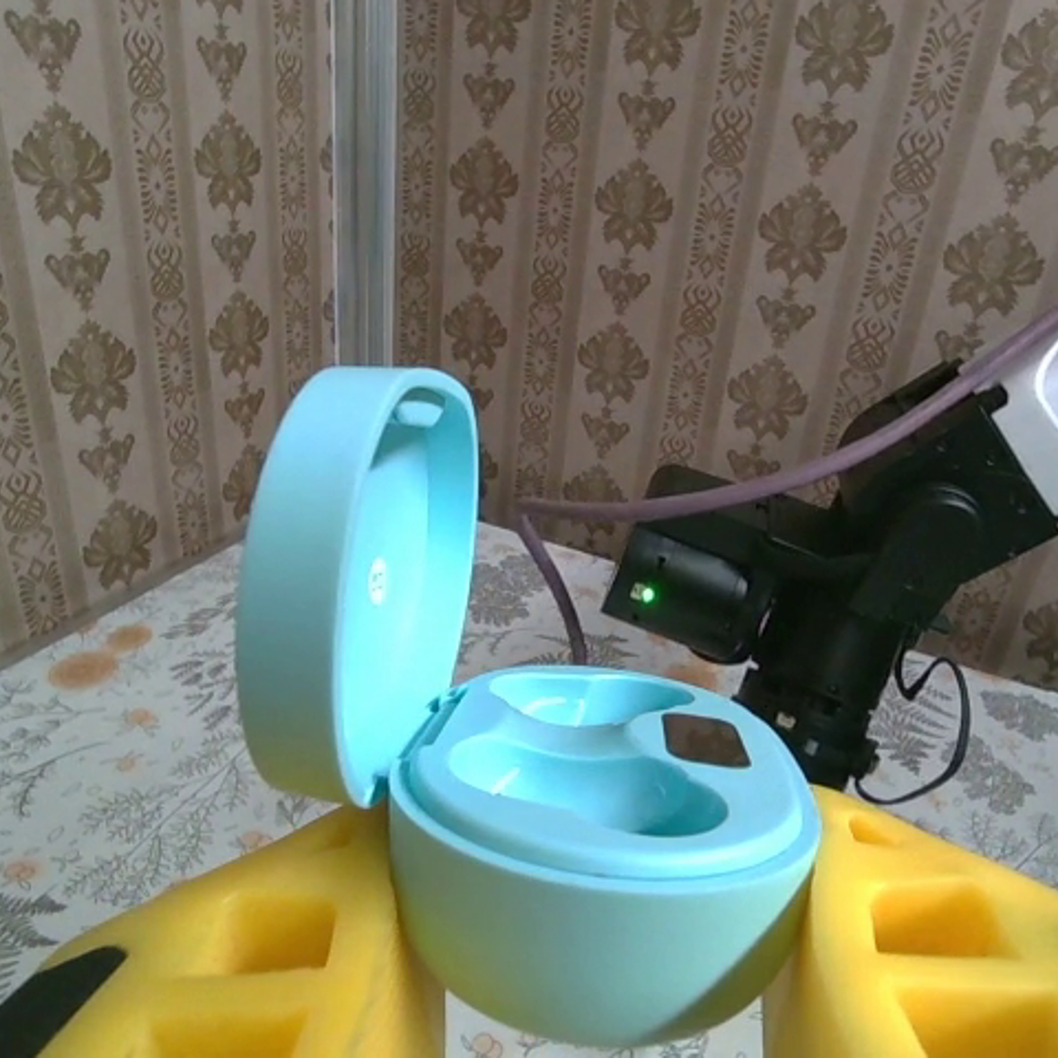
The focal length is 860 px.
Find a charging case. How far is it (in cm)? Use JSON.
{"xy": [543, 909], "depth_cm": 6.7}
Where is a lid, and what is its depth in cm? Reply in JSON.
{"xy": [391, 527], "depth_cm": 10.1}
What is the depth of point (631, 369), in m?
0.763
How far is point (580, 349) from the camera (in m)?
0.774
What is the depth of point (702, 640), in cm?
35.7
